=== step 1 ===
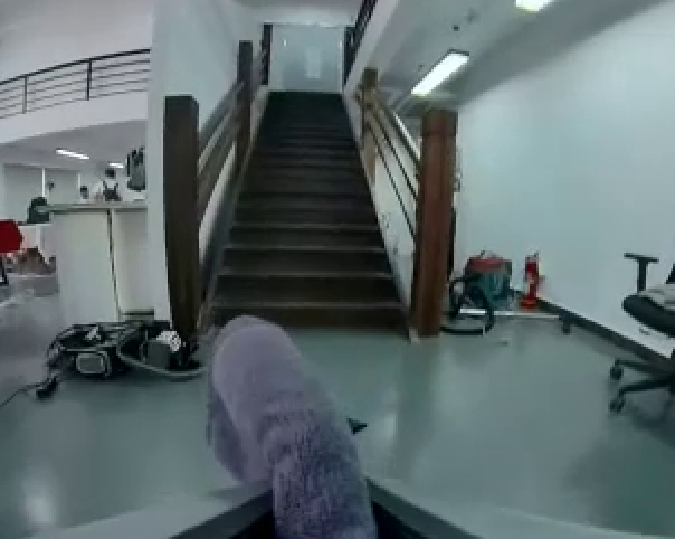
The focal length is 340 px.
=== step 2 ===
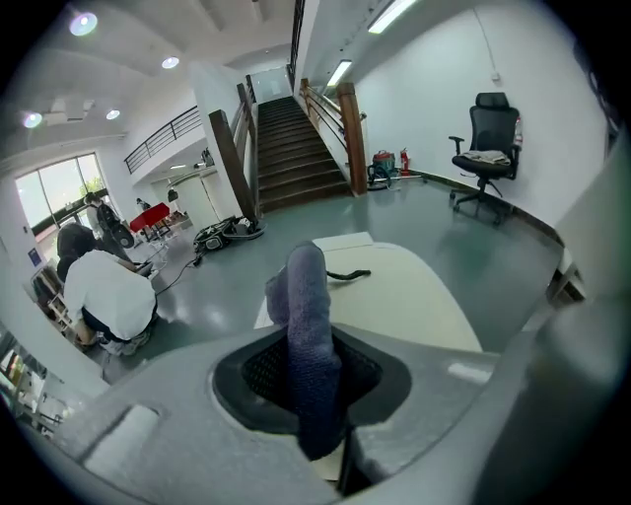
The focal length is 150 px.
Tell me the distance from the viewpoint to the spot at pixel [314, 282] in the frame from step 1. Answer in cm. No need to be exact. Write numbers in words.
Two hundred nineteen centimetres
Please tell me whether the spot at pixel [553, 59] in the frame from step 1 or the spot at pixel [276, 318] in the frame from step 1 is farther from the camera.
The spot at pixel [553, 59] in the frame from step 1
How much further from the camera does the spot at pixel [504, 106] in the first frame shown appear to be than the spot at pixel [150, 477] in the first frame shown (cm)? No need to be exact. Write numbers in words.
Two hundred thirty-nine centimetres
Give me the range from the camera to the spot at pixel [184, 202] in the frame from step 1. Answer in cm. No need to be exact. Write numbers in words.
One hundred seventy centimetres
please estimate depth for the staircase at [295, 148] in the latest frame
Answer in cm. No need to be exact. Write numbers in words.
Two hundred twenty-four centimetres
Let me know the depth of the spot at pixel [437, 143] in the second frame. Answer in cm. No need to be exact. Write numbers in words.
One hundred forty-three centimetres
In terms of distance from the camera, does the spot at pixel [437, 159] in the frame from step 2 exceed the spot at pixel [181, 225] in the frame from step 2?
No
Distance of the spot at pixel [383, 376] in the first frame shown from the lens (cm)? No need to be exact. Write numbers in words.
One hundred forty-one centimetres
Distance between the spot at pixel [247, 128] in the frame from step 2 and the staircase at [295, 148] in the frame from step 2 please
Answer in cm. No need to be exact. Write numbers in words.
One hundred twenty-five centimetres
